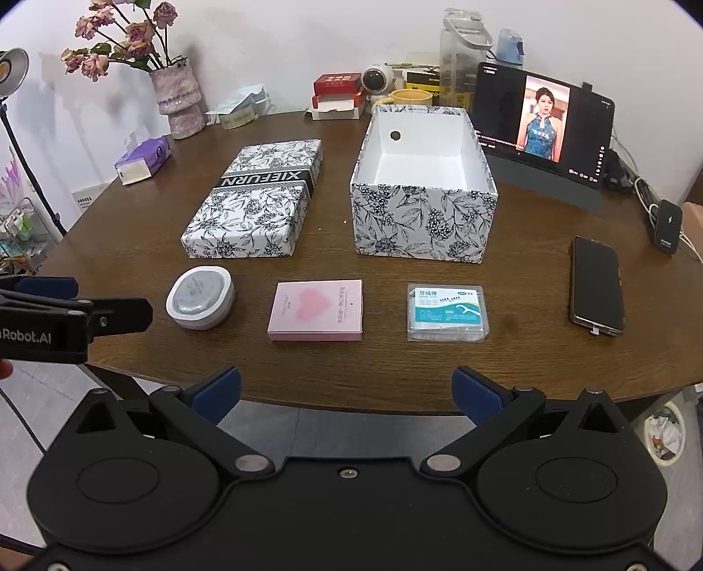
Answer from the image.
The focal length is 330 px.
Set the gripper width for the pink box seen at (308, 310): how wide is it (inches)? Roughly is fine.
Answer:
4in.
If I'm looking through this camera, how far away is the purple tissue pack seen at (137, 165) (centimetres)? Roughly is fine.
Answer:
62cm.
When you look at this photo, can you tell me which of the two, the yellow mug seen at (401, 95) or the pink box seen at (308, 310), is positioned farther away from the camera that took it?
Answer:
The yellow mug.
